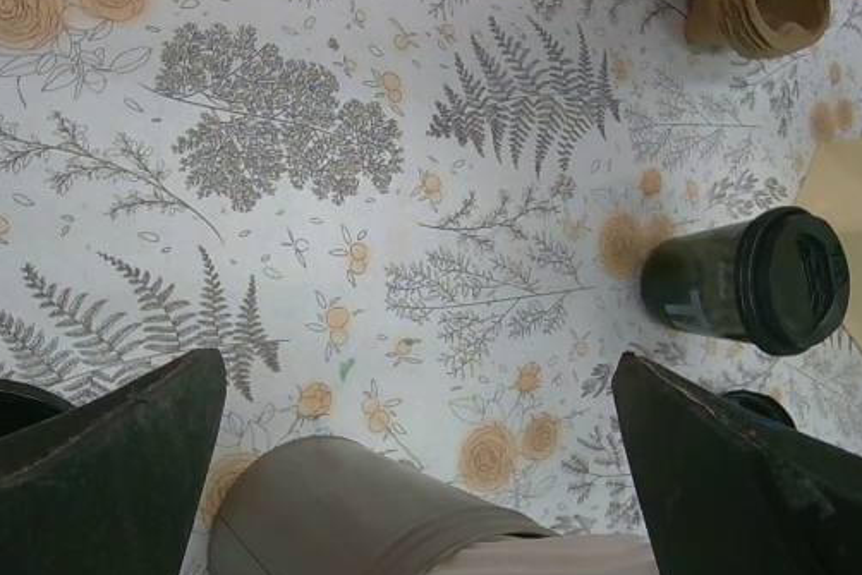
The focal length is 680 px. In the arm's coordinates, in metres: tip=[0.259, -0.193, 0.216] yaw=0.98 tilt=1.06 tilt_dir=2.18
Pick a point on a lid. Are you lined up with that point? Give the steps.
Lid: at (792, 265)
Going straight down, the gripper lands at: (192, 350)
Gap right in the picture ≈ 0.306 m
Gap up in the picture ≈ 0.050 m
Picture right, in the arm's axes = (cos(yaw), sin(yaw)) = (cos(0.98), sin(0.98)) = (0.557, 0.830)
Picture up, in the arm's axes = (-sin(yaw), cos(yaw)) = (-0.830, 0.557)
Move = gap right × picture right + gap up × picture up = 0.306 × (0.557, 0.830) + 0.050 × (-0.830, 0.557) = (0.129, 0.282) m
New position = tip + move = (0.259, -0.193) + (0.129, 0.282) = (0.388, 0.089) m
Length of the move = √(0.129² + 0.282²) = 0.310 m
Lined up (within 0.02 m)? 0.310 ≥ 0.02, so no
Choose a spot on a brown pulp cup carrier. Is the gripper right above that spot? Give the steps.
Brown pulp cup carrier: at (758, 16)
Going straight down, the gripper lands at: (192, 350)
Gap right in the picture ≈ 0.328 m
Gap up in the picture ≈ 0.216 m
Picture right, in the arm's axes = (cos(yaw), sin(yaw)) = (cos(0.98), sin(0.98)) = (0.557, 0.830)
Picture up, in the arm's axes = (-sin(yaw), cos(yaw)) = (-0.830, 0.557)
Move = gap right × picture right + gap up × picture up = 0.328 × (0.557, 0.830) + 0.216 × (-0.830, 0.557) = (0.003, 0.393) m
New position = tip + move = (0.259, -0.193) + (0.003, 0.393) = (0.262, 0.200) m
Length of the move = √(0.003² + 0.393²) = 0.393 m
Lined up (within 0.02 m)? 0.393 ≥ 0.02, so no
